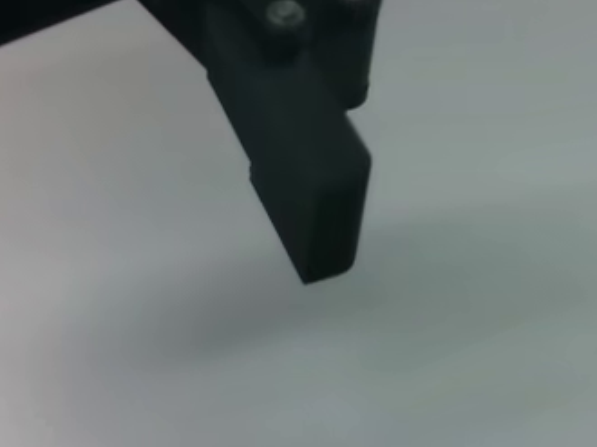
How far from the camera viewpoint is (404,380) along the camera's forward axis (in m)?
0.277

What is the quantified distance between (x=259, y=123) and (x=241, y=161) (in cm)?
19.7

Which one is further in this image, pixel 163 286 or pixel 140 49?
pixel 140 49

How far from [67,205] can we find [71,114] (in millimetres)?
60

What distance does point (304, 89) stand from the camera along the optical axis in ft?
0.573

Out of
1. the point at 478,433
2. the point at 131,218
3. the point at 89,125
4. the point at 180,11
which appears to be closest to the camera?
the point at 180,11

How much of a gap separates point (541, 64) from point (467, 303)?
0.437 ft

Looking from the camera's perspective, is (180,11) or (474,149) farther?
(474,149)

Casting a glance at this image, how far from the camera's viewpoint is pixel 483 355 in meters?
0.279

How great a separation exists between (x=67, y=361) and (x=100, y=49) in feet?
0.609

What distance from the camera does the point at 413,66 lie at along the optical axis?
0.408 m

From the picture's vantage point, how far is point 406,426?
0.868 ft

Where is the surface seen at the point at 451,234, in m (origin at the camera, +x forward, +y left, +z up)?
(0.323, -0.045, -0.003)

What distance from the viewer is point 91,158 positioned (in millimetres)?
391

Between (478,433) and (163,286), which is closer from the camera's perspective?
(478,433)

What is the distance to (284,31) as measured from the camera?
173 millimetres

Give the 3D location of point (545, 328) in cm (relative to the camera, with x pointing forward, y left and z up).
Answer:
(28.3, -6.5, -2.8)

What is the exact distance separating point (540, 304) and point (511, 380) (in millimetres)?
30

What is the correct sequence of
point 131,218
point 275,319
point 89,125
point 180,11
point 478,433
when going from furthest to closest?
1. point 89,125
2. point 131,218
3. point 275,319
4. point 478,433
5. point 180,11

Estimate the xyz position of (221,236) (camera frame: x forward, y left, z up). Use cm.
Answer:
(34.1, 2.3, -0.4)

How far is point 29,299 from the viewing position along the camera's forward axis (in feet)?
1.084

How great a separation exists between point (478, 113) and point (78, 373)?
0.531ft

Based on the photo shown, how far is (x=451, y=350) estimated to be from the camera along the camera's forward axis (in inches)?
11.15
